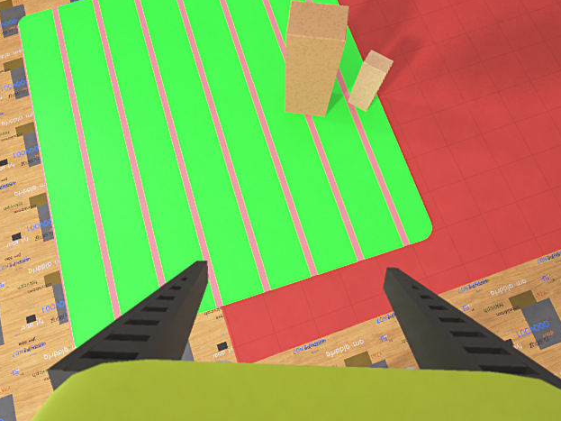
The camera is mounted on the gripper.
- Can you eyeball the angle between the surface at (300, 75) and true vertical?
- roughly 0 deg
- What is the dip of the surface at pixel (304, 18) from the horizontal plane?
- roughly 0 deg
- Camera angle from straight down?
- roughly 11 deg
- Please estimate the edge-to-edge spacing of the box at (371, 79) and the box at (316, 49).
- roughly 2.4cm
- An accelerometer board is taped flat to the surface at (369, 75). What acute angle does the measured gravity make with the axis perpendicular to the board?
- roughly 90 deg
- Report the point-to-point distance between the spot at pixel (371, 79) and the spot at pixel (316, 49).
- roughly 7.9cm
